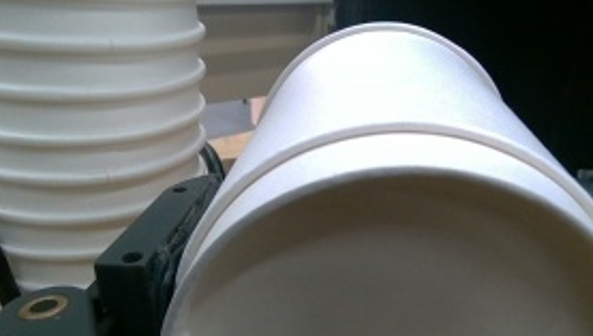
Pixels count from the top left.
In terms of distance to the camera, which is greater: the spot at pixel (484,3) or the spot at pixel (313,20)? The spot at pixel (313,20)
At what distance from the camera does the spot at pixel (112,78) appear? Roughly 0.147 meters
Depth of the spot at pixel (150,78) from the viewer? Roughly 0.155 meters
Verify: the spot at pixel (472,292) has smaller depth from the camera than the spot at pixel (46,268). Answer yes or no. Yes
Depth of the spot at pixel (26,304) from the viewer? Roughly 0.072 meters
